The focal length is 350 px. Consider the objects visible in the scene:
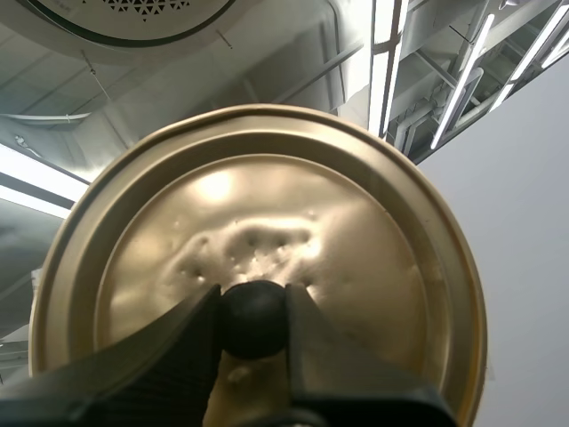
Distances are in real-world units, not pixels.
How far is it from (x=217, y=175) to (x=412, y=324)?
99mm

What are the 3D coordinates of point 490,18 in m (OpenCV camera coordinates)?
(1.219, -1.153, 2.080)

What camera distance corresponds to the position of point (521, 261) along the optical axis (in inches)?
23.93

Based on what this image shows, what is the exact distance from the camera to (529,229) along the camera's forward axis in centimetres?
62.0

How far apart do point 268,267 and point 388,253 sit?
4.8 centimetres

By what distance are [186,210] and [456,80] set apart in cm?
307.3

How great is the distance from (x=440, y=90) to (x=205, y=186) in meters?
3.394

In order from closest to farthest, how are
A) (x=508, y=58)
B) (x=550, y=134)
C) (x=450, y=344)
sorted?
(x=450, y=344), (x=550, y=134), (x=508, y=58)

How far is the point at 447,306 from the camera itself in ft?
0.422

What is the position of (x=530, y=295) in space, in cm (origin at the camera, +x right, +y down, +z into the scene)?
(40.7, 14.7, 57.9)

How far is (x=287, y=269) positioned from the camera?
138mm

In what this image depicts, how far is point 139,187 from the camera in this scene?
141mm

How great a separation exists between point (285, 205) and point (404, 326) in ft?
0.217

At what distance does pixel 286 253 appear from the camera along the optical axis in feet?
0.458

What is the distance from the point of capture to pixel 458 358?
0.411 ft

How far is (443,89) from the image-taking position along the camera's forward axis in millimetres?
3059

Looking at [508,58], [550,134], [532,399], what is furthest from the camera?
[508,58]

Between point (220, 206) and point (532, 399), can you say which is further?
point (532, 399)

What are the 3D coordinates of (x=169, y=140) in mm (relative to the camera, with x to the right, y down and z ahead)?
(-50, -28, 144)

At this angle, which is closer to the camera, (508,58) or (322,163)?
(322,163)

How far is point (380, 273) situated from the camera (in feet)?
0.449

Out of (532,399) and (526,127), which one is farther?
(526,127)
